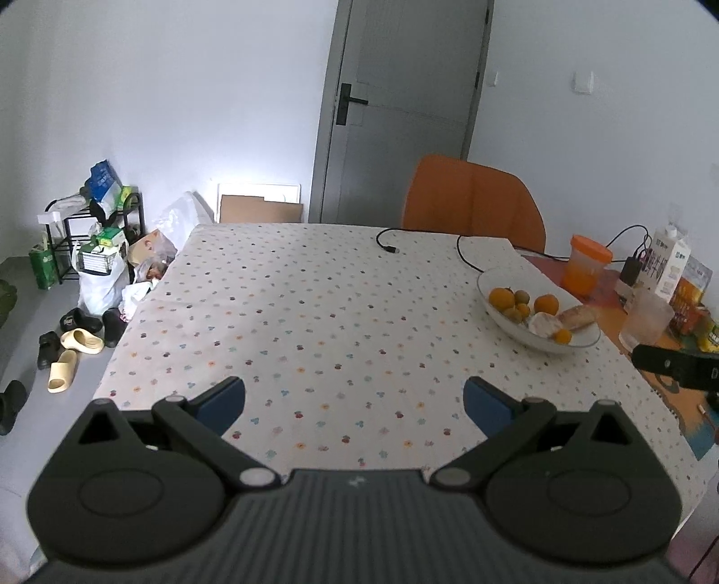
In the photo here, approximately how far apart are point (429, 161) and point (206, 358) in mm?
793

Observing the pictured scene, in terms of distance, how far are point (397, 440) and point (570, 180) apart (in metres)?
1.290

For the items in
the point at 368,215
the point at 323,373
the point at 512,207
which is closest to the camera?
the point at 323,373

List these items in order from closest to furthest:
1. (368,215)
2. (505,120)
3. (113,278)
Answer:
(113,278)
(505,120)
(368,215)

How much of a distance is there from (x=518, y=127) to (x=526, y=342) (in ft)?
4.671

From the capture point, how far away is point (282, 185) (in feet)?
5.727

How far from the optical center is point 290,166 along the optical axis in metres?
1.706

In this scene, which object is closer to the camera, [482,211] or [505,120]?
[482,211]

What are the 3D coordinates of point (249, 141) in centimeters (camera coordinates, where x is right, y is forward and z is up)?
(-57.5, 157.9, 84.9)

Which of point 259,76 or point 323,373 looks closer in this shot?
point 323,373

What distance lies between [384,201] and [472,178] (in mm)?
1016

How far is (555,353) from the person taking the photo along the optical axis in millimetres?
401

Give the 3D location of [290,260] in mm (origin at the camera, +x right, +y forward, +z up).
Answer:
(-104, 519, 63)

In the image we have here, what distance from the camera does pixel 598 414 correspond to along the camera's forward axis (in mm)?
72

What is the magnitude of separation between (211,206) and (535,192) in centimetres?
166.7

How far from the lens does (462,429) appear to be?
280 millimetres

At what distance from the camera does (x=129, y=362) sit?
280 millimetres

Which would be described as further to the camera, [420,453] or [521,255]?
[521,255]

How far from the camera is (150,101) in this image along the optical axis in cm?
131.1

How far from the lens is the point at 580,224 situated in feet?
3.442

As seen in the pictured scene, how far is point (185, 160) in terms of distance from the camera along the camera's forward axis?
1547mm

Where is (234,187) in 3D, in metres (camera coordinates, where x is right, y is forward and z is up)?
(-0.673, 1.679, 0.621)

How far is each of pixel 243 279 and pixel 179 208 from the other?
133.6 centimetres
